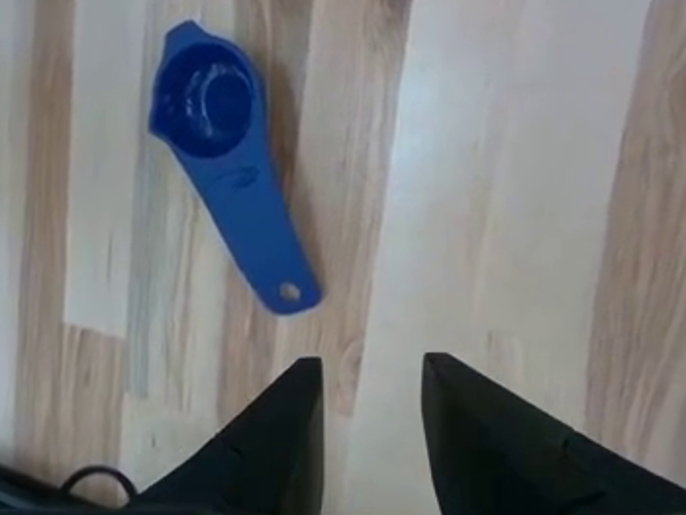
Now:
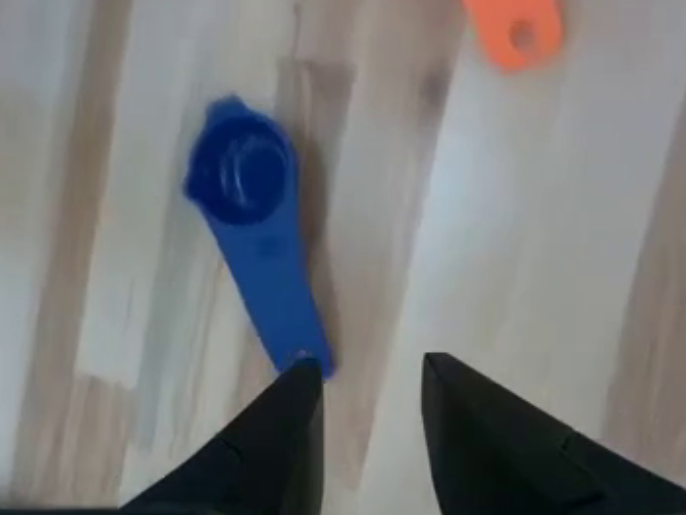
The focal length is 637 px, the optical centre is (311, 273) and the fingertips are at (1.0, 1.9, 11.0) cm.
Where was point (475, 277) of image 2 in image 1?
[453, 190]
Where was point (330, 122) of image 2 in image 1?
[292, 40]
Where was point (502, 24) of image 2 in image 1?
out of view
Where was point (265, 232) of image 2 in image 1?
[236, 162]
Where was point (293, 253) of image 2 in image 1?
[266, 182]
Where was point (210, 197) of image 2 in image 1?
[177, 131]
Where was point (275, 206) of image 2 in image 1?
[244, 135]
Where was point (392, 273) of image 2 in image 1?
[370, 193]
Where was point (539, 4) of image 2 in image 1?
out of view
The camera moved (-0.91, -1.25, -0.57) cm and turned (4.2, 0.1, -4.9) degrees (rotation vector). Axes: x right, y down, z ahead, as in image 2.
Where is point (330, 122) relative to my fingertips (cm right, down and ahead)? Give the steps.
In image 1: (292, 40)
Lens distortion: small
Without the rotation = (292, 40) rotated by (-4.2, -0.1, 4.9) degrees = (309, 91)
Shift in y = 91 − 122 = -31 px
Pixels from centre = 91 − 273 = -182 px
Depth = (focal length × move down − pixels from centre × move ahead) / shift = (637 × (-1.25) − (-182) × (-0.57)) / (-31) = (-796.25 − 103.74) / (-31) = -899.99 / (-31) = 29.0 cm
Right of the camera = (x − centre x) × depth / focal length = (330 − 311) × 29.0 / 637 = 0.9 cm
Down from the camera = (y − centre y) × depth / focal length = (122 − 273) × 29.0 / 637 = -6.9 cm
From the fingertips = (right, down, depth) − fingertips = (0.9, -6.9, 29.0) − (1.0, 1.9, 11.0) = (-0.1, -8.8, 18.0) cm
Between the fingers? no
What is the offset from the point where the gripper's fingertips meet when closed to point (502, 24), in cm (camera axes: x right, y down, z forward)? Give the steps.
In image 1: out of view, so can't triangulate
Depth ≈ 24.7 cm
Right of the camera = (x − centre x) × depth / focal length = (502 − 311) × 24.7 / 637 = 7.4 cm
Down from the camera = (y − centre y) × depth / focal length = (24 − 273) × 24.7 / 637 = -9.7 cm
From the fingertips = (right, down, depth) − fingertips = (7.4, -9.7, 24.7) − (1.0, 1.9, 11.0) = (6.4, -11.6, 13.7) cm
Between the fingers? no
